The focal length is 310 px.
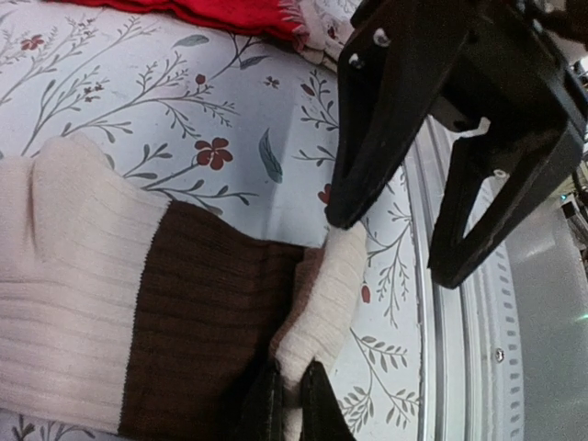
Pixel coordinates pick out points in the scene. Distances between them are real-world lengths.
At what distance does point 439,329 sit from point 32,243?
18.9 cm

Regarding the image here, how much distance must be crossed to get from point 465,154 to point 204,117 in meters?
0.124

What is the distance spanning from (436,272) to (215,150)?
0.106 metres

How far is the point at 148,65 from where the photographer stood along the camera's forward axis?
0.138 metres

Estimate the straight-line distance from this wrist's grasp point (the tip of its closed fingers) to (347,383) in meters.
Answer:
0.037

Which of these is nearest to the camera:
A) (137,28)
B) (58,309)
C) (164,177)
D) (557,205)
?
(58,309)

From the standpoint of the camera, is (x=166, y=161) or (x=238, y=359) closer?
(x=238, y=359)

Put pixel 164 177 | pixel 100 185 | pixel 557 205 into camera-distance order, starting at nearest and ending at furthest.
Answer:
pixel 100 185
pixel 164 177
pixel 557 205

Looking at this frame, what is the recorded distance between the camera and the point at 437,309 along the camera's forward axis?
0.526 ft

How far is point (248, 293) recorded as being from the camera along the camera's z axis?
0.105 metres

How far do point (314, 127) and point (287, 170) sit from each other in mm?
41

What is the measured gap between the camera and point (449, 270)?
0.104 meters

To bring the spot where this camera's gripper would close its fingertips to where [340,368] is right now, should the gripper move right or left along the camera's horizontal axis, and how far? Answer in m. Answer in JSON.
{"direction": "right", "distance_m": 0.020}

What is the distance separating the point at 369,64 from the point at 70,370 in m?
0.146

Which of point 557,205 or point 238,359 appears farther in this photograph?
point 557,205

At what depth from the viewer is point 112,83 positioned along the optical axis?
12.3 centimetres

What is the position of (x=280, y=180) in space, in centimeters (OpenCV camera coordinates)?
(-0.5, -1.7, 14.5)

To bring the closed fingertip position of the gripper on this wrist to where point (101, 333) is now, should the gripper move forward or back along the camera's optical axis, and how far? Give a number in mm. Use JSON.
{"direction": "back", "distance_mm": 18}

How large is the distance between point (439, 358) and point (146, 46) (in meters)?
0.234

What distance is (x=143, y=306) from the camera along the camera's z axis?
86 millimetres

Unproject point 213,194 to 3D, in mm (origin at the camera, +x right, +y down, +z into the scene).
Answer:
(-32, -9, 126)

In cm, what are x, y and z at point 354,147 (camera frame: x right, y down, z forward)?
(2.2, -2.4, 10.5)

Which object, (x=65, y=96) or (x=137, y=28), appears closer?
(x=65, y=96)

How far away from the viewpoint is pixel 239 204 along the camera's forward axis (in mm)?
129

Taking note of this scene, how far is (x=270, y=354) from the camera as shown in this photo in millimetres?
88

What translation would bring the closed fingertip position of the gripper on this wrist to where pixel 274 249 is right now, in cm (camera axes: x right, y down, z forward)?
(-0.7, -3.9, 2.5)

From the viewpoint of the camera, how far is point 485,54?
8.3 centimetres
